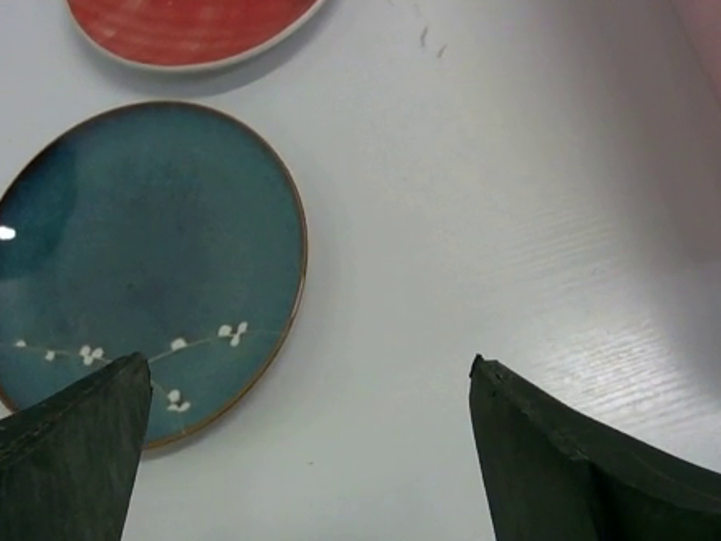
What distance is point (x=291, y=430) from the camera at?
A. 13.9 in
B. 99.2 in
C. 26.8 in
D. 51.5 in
A
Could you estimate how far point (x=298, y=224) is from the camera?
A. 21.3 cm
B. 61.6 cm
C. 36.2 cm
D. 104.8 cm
C
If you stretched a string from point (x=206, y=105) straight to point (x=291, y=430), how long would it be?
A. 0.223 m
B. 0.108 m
A
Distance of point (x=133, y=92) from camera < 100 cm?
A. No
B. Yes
B
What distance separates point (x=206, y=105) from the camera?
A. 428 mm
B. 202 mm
A
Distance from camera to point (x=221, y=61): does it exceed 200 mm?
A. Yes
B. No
A
